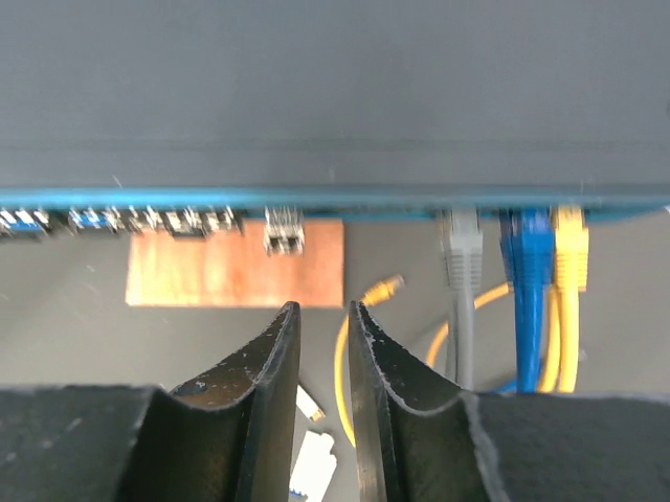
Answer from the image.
the plug side relative to gripper (left/right) ... left
forward distance from the fingertips along the gripper's pointing direction to the plug (m) ... 0.025
